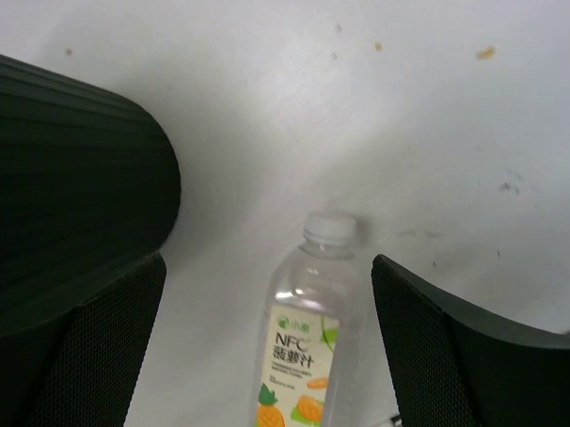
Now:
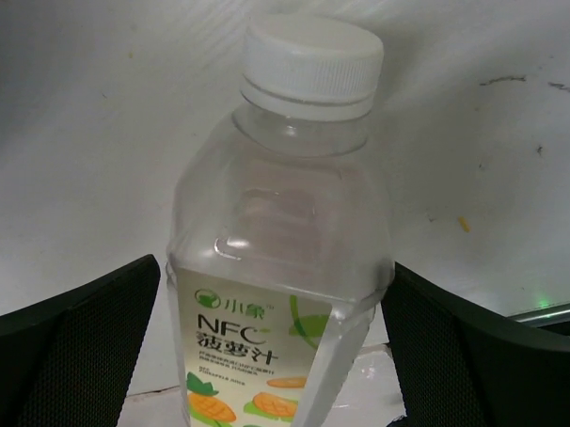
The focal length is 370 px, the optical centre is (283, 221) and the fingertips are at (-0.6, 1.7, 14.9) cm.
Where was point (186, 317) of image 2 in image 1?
[270, 336]
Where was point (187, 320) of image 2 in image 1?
[270, 338]
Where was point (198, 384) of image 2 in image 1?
[267, 394]
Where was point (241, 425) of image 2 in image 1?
out of view
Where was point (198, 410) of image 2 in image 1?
[261, 425]
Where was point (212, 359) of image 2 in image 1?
[278, 368]
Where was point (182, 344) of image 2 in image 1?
[263, 360]
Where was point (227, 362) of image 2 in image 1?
[286, 369]
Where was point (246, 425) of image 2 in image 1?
out of view
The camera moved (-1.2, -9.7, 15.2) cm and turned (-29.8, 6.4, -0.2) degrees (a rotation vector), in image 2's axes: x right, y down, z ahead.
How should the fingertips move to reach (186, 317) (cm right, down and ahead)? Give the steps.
Match in image 1: (270, 336)
Lens distortion: small
Corrected for the turn = (270, 336) rotated by (29.8, -6.4, 0.2) degrees = (228, 139)
Parallax in y = 139 − 317 = -178 px
Pixels from centre = 139 − 221 = -82 px
Depth = (focal length × move down − pixels from centre × move ahead) / parallax = (370 × (-9.7) − (-82) × 15.2) / (-178) = (-3589 − (-1246.4)) / (-178) = -2342.6 / (-178) = 13.2 cm
Right of the camera = (x − centre x) × depth / focal length = (186 − 283) × 13.2 / 370 = -3.5 cm
Down from the camera = (y − centre y) × depth / focal length = (317 − 221) × 13.2 / 370 = 3.4 cm
From the fingertips = (right, down, depth) − fingertips = (-3.5, 3.4, 13.2) − (-0.6, 1.7, 14.9) = (-2.9, 1.7, -1.7) cm
Between the fingers? maybe
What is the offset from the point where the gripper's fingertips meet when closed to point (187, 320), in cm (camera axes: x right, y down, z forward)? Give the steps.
Match in image 1: (270, 338)
Lens distortion: small
Corrected for the turn = (270, 338) rotated by (29.8, -6.4, 0.2) degrees = (228, 140)
Parallax in y = 140 − 320 = -180 px
Pixels from centre = 140 − 221 = -81 px
Depth = (focal length × move down − pixels from centre × move ahead) / parallax = (370 × (-9.7) − (-81) × 15.2) / (-180) = (-3589 − (-1231.2)) / (-180) = -2357.8 / (-180) = 13.1 cm
Right of the camera = (x − centre x) × depth / focal length = (187 − 283) × 13.1 / 370 = -3.4 cm
Down from the camera = (y − centre y) × depth / focal length = (320 − 221) × 13.1 / 370 = 3.5 cm
From the fingertips = (right, down, depth) − fingertips = (-3.4, 3.5, 13.1) − (-0.6, 1.7, 14.9) = (-2.8, 1.8, -1.8) cm
Between the fingers? maybe
